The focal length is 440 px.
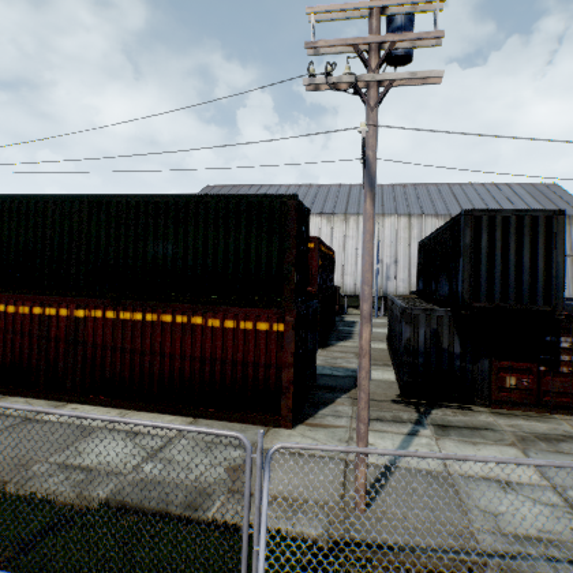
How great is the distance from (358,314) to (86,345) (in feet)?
131

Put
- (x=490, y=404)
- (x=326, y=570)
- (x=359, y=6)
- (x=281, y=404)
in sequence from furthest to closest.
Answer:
(x=490, y=404) > (x=281, y=404) > (x=359, y=6) > (x=326, y=570)

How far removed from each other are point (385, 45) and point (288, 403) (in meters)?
8.31

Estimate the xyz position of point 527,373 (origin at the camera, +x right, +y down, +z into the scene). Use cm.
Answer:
(737, 260, 1396)

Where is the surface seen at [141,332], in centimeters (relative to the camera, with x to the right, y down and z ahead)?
(-404, 123, 1208)

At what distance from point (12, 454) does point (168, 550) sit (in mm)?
4772

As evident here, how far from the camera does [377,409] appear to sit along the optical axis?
13402 millimetres

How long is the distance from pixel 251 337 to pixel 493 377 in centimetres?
791

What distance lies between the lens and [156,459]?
9.17 m

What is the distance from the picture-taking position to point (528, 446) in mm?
11069

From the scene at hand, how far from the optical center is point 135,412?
1198 centimetres

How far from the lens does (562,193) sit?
53492 mm

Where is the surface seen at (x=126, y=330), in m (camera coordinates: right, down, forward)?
(-4.50, 1.20, 12.18)

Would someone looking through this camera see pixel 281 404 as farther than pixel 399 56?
Yes

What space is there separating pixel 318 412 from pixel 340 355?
9.62 m

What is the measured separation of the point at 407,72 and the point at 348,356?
53.8 feet

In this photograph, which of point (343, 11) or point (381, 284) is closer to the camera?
point (343, 11)

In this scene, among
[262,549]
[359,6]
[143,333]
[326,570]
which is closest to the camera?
[262,549]

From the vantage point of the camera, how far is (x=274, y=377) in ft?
37.5

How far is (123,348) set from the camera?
12.2 m

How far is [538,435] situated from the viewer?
11.9m

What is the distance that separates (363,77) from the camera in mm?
7377

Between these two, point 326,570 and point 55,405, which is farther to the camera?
point 55,405
